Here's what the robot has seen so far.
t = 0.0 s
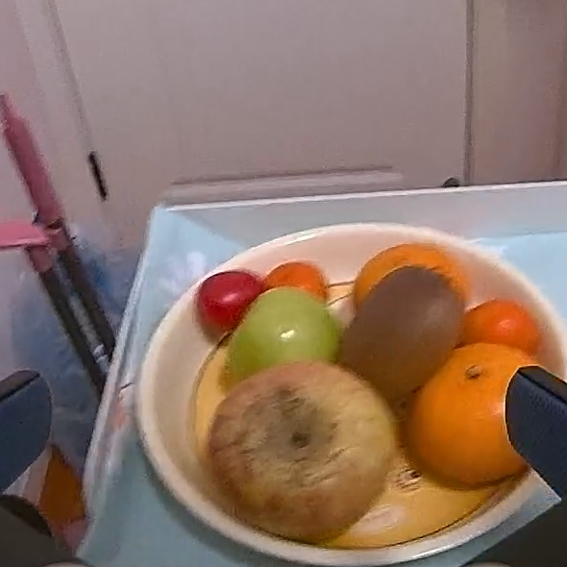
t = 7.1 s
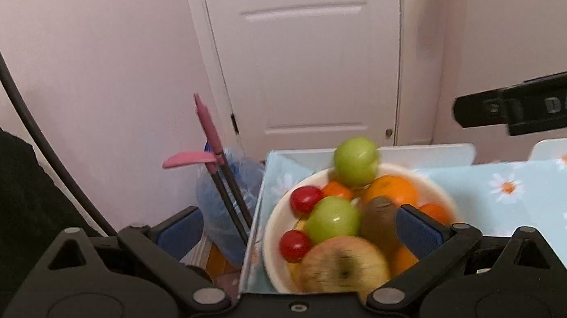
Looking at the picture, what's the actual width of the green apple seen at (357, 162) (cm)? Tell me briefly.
The green apple seen at (357, 162): about 5.0 cm.
